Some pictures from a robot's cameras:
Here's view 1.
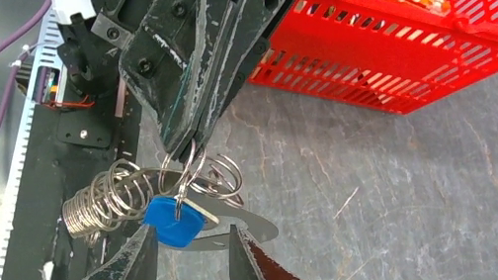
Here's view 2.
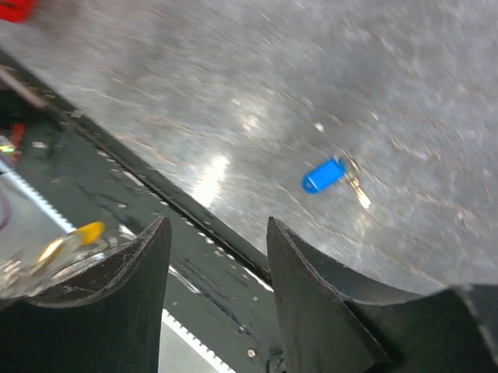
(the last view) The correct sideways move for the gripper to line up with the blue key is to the right.
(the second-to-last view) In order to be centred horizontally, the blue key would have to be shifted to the right.
